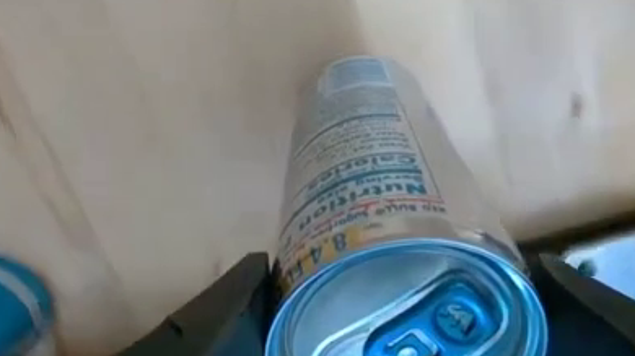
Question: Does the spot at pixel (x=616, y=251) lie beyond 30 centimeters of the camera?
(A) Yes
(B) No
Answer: B

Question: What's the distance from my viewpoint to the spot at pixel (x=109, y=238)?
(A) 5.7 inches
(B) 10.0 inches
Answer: B

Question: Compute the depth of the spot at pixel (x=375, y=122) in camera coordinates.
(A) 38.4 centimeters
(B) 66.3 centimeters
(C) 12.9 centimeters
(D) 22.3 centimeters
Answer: C

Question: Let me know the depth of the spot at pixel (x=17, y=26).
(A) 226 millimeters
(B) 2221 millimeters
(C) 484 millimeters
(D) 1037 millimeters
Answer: A

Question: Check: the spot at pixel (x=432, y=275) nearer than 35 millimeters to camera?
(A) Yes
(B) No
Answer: B

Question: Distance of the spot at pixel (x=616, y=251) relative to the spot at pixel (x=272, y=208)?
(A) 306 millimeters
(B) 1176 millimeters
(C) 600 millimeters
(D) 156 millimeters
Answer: D

